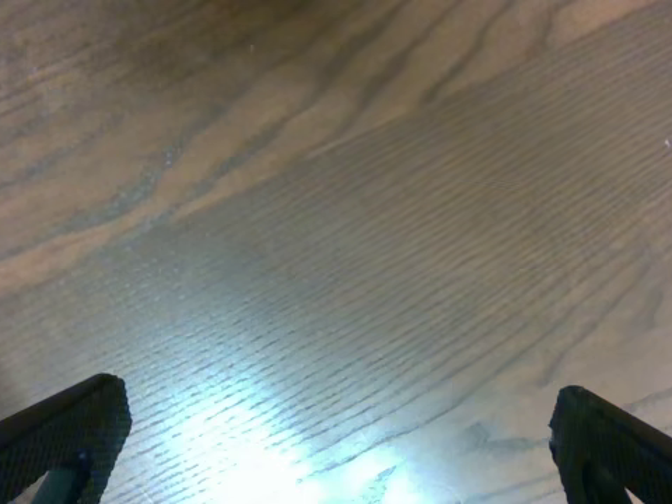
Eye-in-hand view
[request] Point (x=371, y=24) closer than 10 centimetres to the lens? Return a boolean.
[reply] False
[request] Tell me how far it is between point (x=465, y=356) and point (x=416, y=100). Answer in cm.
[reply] 14.5 centimetres.
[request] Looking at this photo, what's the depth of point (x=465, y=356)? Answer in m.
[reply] 0.261 metres.
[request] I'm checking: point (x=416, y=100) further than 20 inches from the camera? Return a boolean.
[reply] False
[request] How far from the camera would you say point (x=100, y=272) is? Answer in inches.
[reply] 9.0 inches.
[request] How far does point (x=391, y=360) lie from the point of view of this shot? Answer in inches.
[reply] 10.1 inches.
